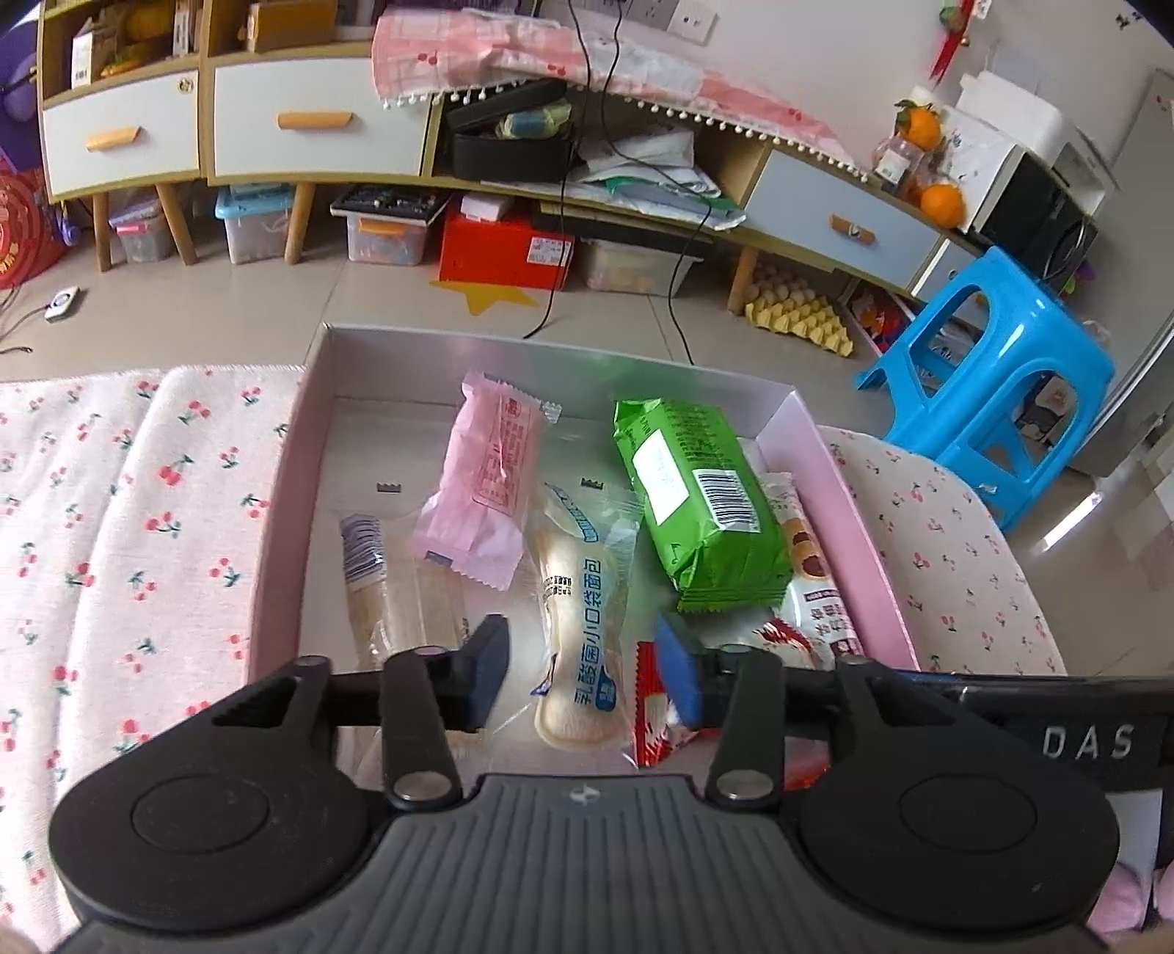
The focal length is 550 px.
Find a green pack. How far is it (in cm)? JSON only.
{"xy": [706, 511], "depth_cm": 20.9}
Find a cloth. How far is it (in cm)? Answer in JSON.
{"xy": [136, 481], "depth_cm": 18.8}
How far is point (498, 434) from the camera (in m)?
0.218
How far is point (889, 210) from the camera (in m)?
0.834
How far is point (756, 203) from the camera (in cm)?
83.0
